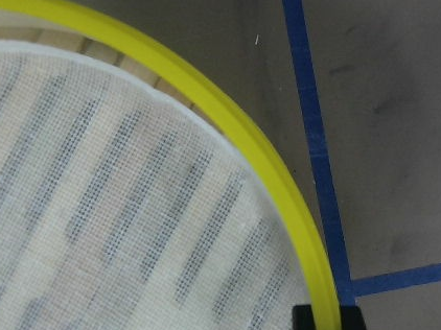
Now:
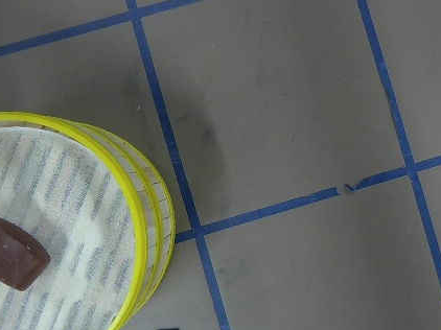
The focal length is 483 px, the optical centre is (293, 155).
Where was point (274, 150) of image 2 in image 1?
out of view
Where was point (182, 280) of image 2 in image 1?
out of view
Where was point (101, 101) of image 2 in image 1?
[186, 20]
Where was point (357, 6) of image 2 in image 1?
out of view
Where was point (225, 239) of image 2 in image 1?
[393, 309]
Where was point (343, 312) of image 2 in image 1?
out of view
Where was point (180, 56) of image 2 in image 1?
out of view
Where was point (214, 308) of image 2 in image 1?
out of view
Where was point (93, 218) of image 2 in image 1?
[177, 289]
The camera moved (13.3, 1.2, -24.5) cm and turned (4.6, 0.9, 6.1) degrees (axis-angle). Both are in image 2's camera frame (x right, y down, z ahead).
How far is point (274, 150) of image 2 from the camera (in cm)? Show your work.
Same point in image 1: out of view, so can't triangulate
Depth by eye ≈ 51.1 cm
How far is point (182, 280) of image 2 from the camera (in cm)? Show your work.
Same point in image 1: out of view, so can't triangulate
Depth by eye ≈ 50.4 cm
